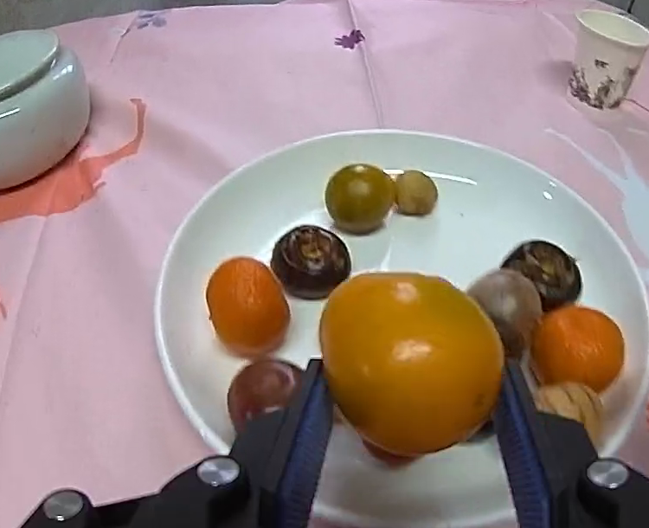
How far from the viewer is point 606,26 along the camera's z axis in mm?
393

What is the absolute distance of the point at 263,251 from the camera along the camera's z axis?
0.304m

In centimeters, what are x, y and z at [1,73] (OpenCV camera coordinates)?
(-23.7, -12.9, 31.2)

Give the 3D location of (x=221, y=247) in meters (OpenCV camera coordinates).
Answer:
(-0.058, -0.009, 0.294)

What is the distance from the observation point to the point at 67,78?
350mm

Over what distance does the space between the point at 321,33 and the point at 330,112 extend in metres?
0.143

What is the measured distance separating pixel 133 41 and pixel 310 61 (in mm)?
191

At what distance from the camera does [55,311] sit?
0.278m

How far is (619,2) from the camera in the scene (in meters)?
0.979

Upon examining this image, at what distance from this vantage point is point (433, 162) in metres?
0.342

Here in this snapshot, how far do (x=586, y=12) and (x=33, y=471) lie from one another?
52.4cm

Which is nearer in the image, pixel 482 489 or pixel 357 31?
pixel 482 489

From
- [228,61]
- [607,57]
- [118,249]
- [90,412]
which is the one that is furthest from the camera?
[228,61]

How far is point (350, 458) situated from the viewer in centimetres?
22.3

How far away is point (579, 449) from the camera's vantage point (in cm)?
8.2

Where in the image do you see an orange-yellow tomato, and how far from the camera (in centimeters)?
(412,363), 9.6 centimeters

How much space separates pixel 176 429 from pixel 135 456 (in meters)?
0.024

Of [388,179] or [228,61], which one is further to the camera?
[228,61]
